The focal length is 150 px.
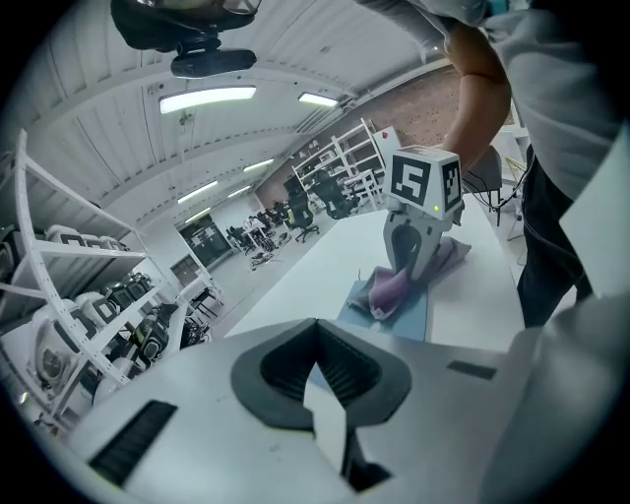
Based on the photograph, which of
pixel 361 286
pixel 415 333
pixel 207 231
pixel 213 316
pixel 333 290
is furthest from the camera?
pixel 207 231

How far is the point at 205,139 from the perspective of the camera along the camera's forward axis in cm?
211.8

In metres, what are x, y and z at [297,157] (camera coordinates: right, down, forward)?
(-0.597, -3.235, 4.811)

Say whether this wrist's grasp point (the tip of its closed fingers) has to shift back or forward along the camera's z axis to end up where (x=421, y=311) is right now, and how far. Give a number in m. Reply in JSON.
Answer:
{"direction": "forward", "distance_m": 0.076}

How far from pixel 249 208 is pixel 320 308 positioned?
5911 mm

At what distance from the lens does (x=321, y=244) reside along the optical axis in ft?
2.03

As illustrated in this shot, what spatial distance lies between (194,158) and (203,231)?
3.60 metres

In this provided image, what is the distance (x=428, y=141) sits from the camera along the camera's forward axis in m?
2.77

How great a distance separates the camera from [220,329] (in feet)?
6.07

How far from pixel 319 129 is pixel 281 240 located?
12.446ft

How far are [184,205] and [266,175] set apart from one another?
3222mm

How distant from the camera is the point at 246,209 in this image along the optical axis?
535.0 centimetres

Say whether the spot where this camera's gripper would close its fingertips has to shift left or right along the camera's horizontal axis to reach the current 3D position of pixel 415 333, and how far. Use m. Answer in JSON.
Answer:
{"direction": "right", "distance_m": 0.131}

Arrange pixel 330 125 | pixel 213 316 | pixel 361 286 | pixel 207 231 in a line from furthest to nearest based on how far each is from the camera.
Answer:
pixel 207 231, pixel 330 125, pixel 213 316, pixel 361 286

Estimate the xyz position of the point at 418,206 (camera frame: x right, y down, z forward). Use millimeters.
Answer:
(125, -51, 154)

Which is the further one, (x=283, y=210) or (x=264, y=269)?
(x=283, y=210)

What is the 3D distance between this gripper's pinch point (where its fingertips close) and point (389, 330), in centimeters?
14.8

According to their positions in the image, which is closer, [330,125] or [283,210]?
[330,125]

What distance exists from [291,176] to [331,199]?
368.2cm

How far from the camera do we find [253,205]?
543.0cm

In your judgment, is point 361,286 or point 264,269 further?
point 264,269

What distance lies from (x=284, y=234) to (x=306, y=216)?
134.0 cm

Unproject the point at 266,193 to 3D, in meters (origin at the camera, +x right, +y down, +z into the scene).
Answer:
(-1.868, -2.146, 5.428)

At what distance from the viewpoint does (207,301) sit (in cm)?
307.1

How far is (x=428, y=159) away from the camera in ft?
0.38

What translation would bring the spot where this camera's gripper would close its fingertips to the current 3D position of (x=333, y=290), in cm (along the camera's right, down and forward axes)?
(3.6, 4.6, 23.2)

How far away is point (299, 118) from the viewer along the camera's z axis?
3303 millimetres
